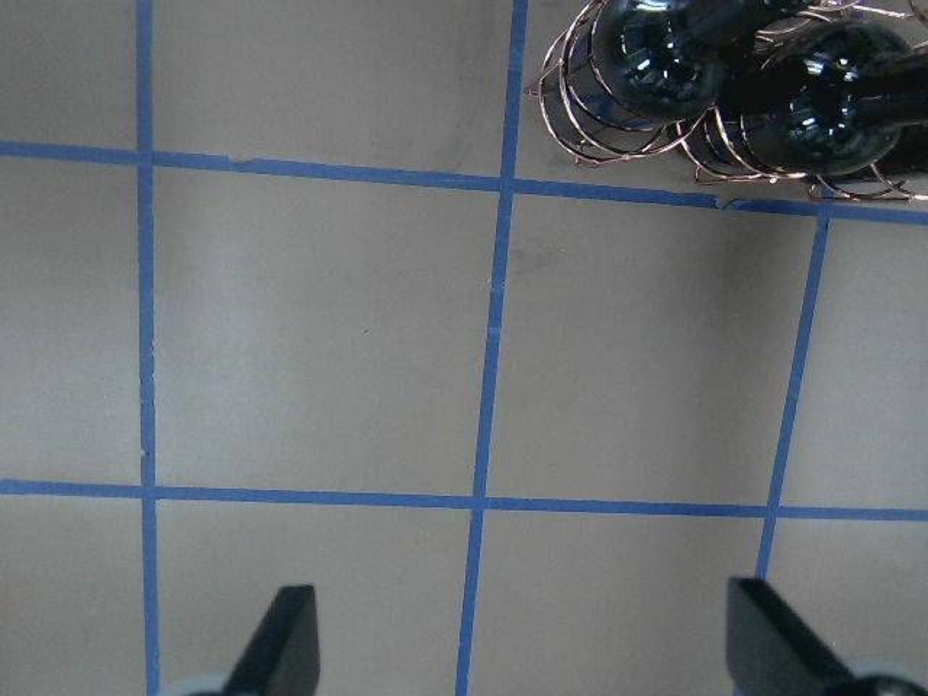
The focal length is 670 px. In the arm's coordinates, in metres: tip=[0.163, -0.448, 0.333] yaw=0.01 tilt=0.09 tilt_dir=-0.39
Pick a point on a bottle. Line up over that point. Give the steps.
Bottle: pixel (822, 108)
Where the gripper would land: (445, 360)
Gap right in the image ≈ 0.171 m
Gap up in the image ≈ 0.141 m
Image right, in the arm's axes = (cos(yaw), sin(yaw)) = (cos(0.01), sin(0.01)) = (1.000, 0.010)
Image up, in the arm's axes = (-sin(yaw), cos(yaw)) = (-0.010, 1.000)
Move = gap right × image right + gap up × image up = 0.171 × (1.000, 0.010) + 0.141 × (-0.010, 1.000) = (0.170, 0.143) m
Target = tip + move = (0.163, -0.448) + (0.170, 0.143) = (0.333, -0.305) m
Length of the move = √(0.170² + 0.143²) = 0.222 m
Lined up before moving (within 0.02 m)? 0.222 ≥ 0.02, so no
